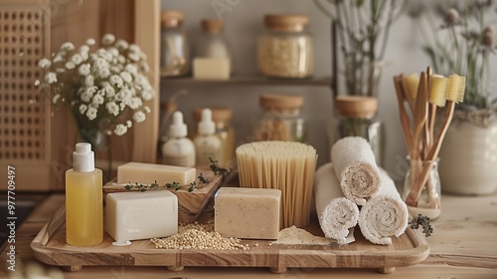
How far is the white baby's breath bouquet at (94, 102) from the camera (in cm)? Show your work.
Edges: (67, 41), (138, 122)
Actual span ≈ 19.5 cm
Span in the image = √((138 - 67)² + (122 - 41)²) = 108 px
Focal length ≈ 770 px
Depth = focal length · actual span / span in the image = 770 · 19.5 / 108 = 139.0 cm
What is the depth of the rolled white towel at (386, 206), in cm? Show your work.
Edges: (380, 168), (380, 244)
Actual span ≈ 11.3 cm
Span in the image = 244 - 168 = 76 px
Depth = focal length · actual span / span in the image = 770 · 11.3 / 76 = 114.5 cm
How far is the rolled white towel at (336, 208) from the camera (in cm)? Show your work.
Edges: (326, 163), (345, 244)
Actual span ≈ 12.3 cm
Span in the image = √((345 - 326)² + (244 - 163)²) = 83 px
Depth = focal length · actual span / span in the image = 770 · 12.3 / 83 = 114.1 cm
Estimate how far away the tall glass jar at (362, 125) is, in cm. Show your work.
Edges: (377, 99), (377, 164)
Actual span ≈ 13.2 cm
Span in the image = 164 - 99 = 65 px
Depth = focal length · actual span / span in the image = 770 · 13.2 / 65 = 156.4 cm
